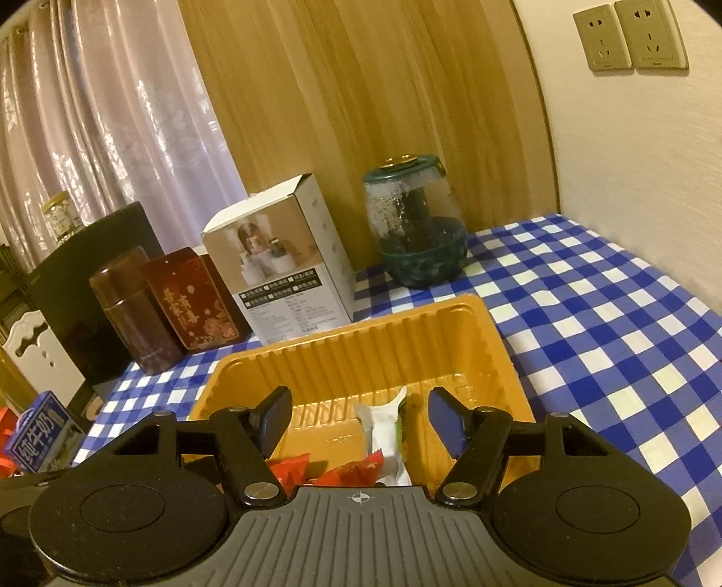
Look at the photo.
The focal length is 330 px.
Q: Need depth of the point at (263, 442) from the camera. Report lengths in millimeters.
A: Roughly 95 mm from the viewpoint.
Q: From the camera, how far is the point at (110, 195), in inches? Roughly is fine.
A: It's roughly 46 in from the lens.
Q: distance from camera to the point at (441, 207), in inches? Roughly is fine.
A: Maybe 15 in.
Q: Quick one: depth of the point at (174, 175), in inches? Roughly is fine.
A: It's roughly 47 in from the lens.
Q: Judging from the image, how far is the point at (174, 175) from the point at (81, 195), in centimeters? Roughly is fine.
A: It's about 57 cm.
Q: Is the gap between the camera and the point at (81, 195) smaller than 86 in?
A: yes
